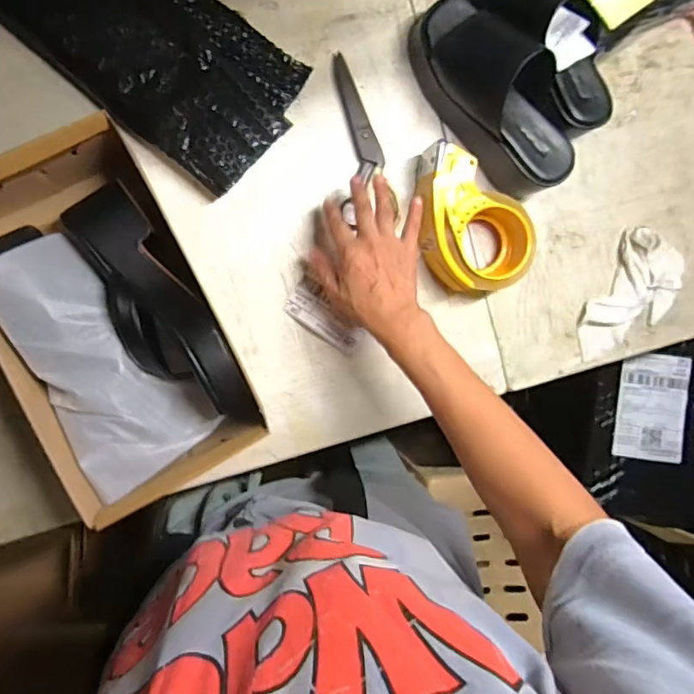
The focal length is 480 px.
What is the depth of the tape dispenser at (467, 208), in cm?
52.9
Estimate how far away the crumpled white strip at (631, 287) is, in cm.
56.3
